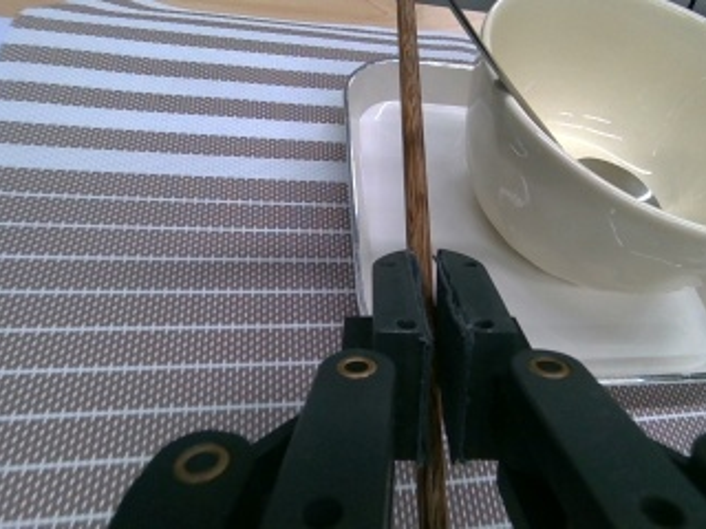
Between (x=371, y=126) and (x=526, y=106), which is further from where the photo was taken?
(x=371, y=126)

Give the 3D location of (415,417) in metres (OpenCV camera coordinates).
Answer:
(0.011, 0.026, 0.080)

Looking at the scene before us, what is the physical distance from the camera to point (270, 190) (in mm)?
185

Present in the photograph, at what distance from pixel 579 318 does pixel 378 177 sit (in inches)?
3.71

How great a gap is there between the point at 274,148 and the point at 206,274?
2.54 inches

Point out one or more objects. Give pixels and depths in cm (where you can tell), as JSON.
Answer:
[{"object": "cream bowl", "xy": [656, 142], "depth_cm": 19.3}, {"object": "brown wooden chopstick", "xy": [415, 155]}, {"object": "white square plate", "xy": [570, 320], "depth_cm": 17.1}, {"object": "metal spoon", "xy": [614, 175]}]

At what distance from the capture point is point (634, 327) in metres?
0.173

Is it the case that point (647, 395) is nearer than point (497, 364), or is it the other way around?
point (497, 364)

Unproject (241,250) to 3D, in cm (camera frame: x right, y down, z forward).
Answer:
(-3.9, -0.5, 16.9)

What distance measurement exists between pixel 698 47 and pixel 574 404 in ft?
0.600

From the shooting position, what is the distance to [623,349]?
0.551 ft

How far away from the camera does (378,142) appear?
20.6cm

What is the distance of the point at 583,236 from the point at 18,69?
22.5 cm

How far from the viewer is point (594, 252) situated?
0.136 meters

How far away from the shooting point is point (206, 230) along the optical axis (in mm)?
172

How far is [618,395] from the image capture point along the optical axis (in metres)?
0.159

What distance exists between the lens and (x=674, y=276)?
13.7 centimetres

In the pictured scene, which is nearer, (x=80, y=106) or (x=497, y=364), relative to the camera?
(x=497, y=364)
